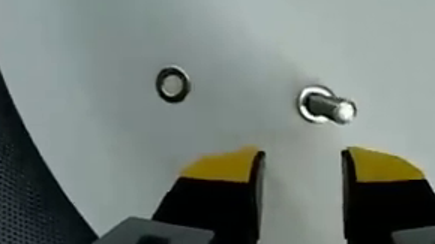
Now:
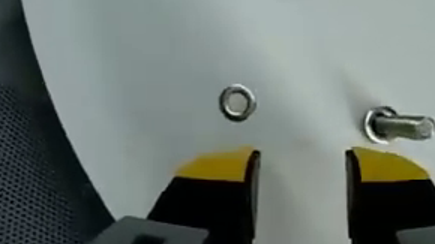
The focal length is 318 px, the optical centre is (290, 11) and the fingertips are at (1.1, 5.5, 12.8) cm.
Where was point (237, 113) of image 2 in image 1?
[173, 94]
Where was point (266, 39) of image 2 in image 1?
[199, 20]
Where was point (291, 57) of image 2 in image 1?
[225, 37]
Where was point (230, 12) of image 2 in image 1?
out of view
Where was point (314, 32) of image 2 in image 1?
[248, 11]
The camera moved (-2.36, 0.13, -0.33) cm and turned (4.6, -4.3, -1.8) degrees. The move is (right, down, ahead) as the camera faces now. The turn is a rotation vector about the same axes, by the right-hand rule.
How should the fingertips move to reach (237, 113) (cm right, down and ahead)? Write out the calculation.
In image 1: (173, 94)
Lens distortion: too large to triangulate
Depth by eye ≈ 15.9 cm
Right of the camera ≈ -2.8 cm
Down from the camera ≈ 5.4 cm
From the fingertips = (right, down, depth) - fingertips = (-2.8, 5.4, 15.9) - (1.1, 5.5, 12.8) = (-3.9, -0.1, 3.1) cm
Would the fingertips close on that exact spot? no
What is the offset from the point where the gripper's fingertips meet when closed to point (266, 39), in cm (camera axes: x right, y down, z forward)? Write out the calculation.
In image 1: (199, 20)
Lens distortion: small
Corrected for the turn = (199, 20) rotated by (-4.6, 4.3, 1.8) degrees = (223, 43)
Shift in x = 223 - 266 = -43 px
Pixels from centre = 223 - 290 = -67 px
Depth = (focal length × move right - pixels from centre × move ahead) / shift = (318 × (-2.36) - (-67) × (-0.33)) / (-43) = (-750.48 - 22.11) / (-43) = -772.59 / (-43) = 18.0 cm
Right of the camera = (x - centre x) × depth / focal length = (266 - 290) × 18.0 / 318 = -1.4 cm
Down from the camera = (y - centre y) × depth / focal length = (39 - 11) × 18.0 / 318 = 1.6 cm
From the fingertips = (right, down, depth) - fingertips = (-1.4, 1.6, 18.0) - (1.1, 5.5, 12.8) = (-2.5, -3.9, 5.2) cm
Would the fingertips close on that exact spot? no
